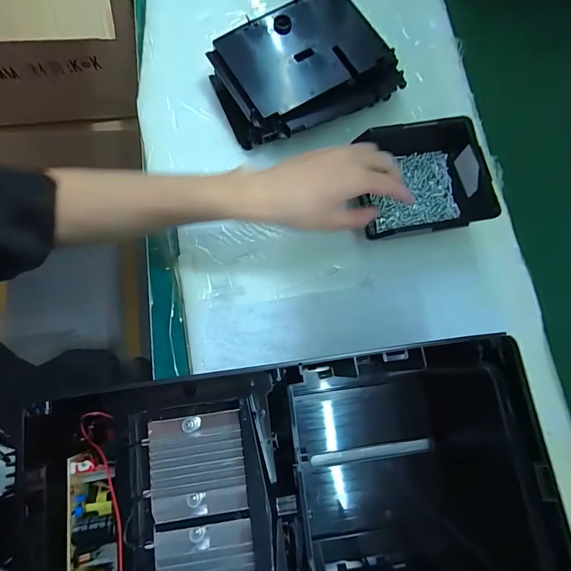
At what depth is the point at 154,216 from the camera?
30.7cm

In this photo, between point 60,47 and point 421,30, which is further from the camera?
point 60,47

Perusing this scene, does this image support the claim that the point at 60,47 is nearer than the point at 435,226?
No

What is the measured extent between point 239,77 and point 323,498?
1.514 feet

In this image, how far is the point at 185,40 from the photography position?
0.469 m

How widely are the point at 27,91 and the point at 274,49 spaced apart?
567 mm

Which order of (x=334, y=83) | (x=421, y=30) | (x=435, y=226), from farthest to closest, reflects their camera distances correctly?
(x=421, y=30)
(x=334, y=83)
(x=435, y=226)

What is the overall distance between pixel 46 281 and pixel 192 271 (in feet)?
2.275

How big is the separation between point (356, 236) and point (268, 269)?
10.9cm

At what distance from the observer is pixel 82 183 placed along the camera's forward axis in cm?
30.9

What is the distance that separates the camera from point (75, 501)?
0.263m

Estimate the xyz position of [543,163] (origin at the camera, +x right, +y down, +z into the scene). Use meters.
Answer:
(0.516, -0.244, 0.709)

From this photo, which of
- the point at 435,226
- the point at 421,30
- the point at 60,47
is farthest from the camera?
the point at 60,47

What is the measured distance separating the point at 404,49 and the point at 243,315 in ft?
1.354

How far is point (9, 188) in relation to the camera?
0.279 m

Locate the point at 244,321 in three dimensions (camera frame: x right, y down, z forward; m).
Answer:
(-0.045, 0.040, 0.390)

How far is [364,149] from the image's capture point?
30.8 centimetres

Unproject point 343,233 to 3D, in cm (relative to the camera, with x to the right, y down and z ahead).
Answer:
(6.7, -6.0, 41.1)

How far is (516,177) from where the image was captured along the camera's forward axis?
73.8 centimetres

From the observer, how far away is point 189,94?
0.461 m

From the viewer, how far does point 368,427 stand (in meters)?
0.361

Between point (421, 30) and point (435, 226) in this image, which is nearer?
point (435, 226)

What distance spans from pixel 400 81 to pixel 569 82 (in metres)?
0.449
